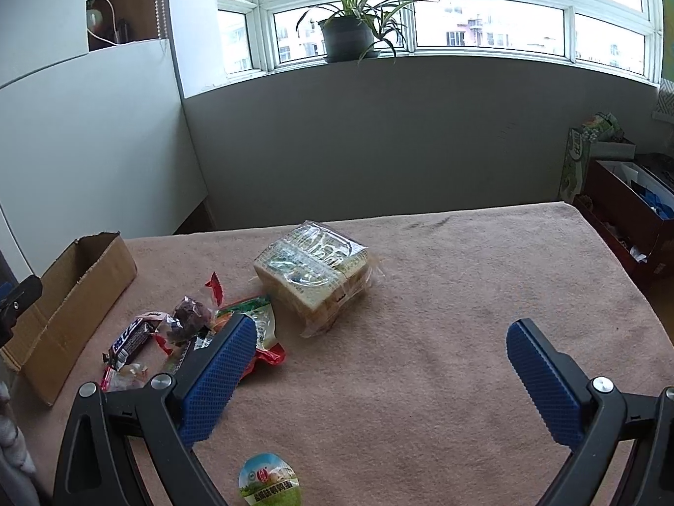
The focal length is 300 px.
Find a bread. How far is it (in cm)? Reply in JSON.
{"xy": [312, 278], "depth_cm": 25.0}
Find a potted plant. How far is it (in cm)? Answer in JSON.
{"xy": [349, 30], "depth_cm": 61.4}
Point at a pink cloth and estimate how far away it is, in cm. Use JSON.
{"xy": [452, 295], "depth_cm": 26.8}
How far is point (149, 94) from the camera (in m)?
0.545
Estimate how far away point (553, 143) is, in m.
0.749
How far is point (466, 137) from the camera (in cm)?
75.7
